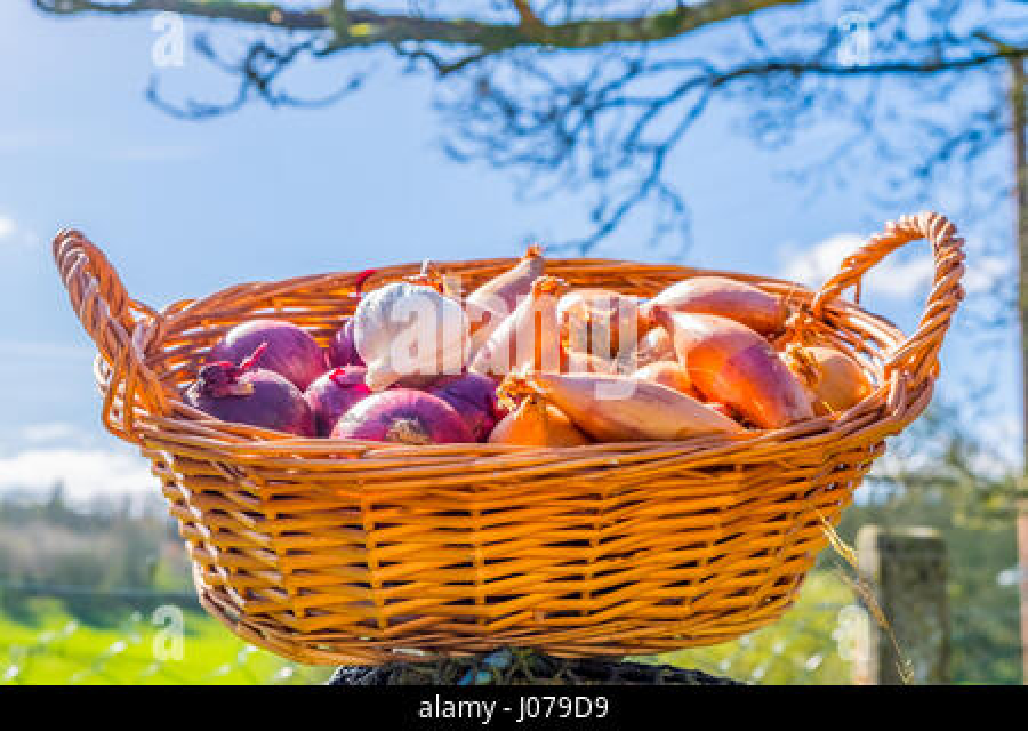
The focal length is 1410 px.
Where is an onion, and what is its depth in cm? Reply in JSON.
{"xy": [627, 407], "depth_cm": 69.7}
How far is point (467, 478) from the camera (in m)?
0.640
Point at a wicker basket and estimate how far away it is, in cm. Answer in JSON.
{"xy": [501, 501], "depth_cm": 65.8}
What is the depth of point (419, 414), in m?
0.715
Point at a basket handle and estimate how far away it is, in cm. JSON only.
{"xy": [110, 330], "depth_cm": 70.5}
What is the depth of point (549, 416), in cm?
71.9
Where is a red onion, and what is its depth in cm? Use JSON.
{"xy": [403, 419], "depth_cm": 71.0}
